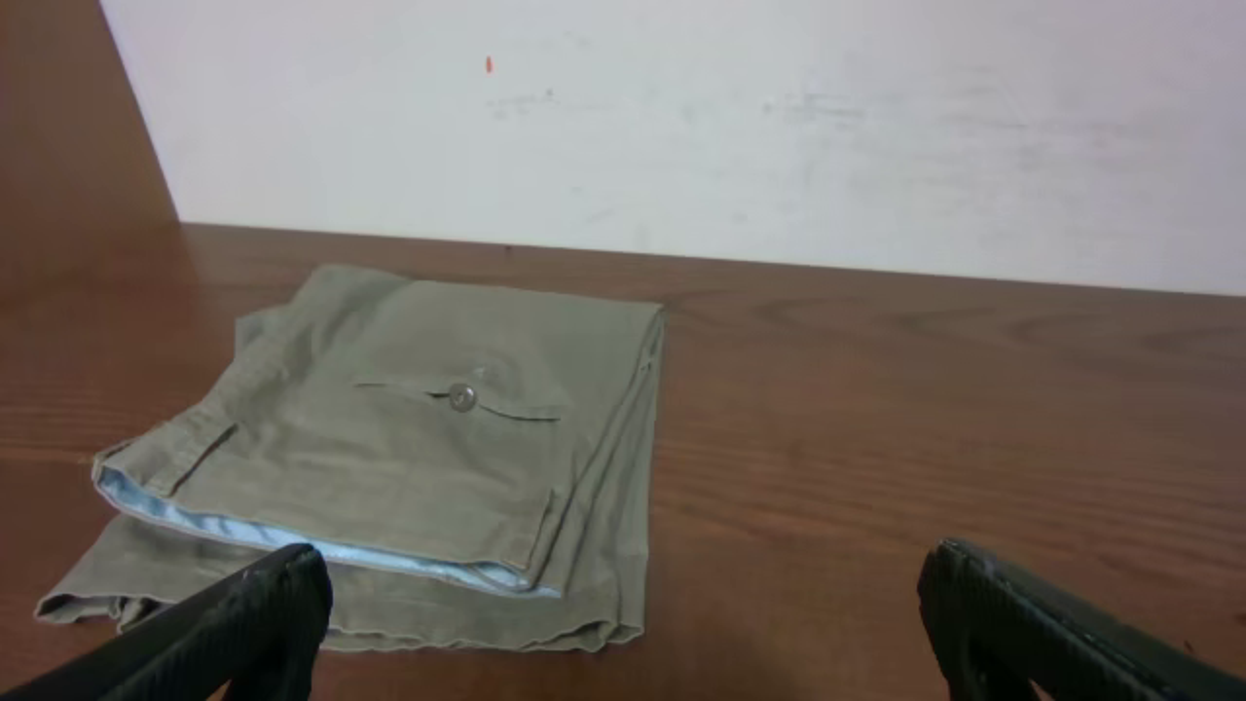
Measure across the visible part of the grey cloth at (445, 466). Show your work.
True span ≈ 25.3 cm
Edge pixels: (138, 438), (648, 486)
Span in pixels = √((648 − 138)² + (486 − 438)²) = 512 px
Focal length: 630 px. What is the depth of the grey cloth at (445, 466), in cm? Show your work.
Depth = focal length × true span ÷ span in pixels = 630 × 25.3 ÷ 512 = 31.1 cm
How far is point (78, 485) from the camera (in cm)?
33.2
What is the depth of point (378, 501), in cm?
29.7
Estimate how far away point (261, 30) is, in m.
0.53
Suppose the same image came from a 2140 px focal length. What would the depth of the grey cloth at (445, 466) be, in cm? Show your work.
Depth = focal length × true span ÷ span in pixels = 2140 × 25.3 ÷ 512 = 105.7 cm
